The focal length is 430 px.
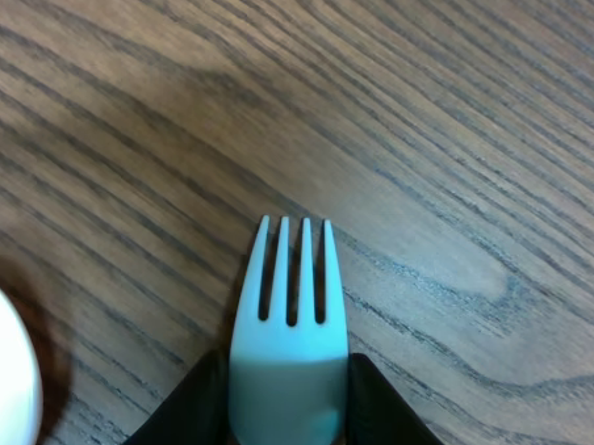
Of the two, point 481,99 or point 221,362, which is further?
point 481,99

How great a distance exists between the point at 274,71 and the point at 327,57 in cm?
1.4

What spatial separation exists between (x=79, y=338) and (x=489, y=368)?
9.7 centimetres

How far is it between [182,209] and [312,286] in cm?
3.5

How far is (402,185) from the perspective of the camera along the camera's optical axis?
10.4 centimetres

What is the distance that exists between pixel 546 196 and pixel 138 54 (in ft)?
0.348

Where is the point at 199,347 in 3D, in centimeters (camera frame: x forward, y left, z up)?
(9.9, 2.3, -2.9)

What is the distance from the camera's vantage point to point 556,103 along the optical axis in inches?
4.26

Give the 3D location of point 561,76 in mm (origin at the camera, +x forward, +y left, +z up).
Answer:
(109, -68, 37)

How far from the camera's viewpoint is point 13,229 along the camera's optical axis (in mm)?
98

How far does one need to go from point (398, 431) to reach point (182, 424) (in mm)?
32

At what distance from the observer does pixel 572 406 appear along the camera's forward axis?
10.4 cm

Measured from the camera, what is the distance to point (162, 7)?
103 mm

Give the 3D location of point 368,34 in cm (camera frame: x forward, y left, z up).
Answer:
(10.6, -1.8, 4.7)

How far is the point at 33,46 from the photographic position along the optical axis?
0.100 m

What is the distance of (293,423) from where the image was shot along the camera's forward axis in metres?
0.090

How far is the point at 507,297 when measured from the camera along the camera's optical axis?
104mm

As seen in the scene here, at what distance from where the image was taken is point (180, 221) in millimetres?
100

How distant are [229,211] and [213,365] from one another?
35 mm
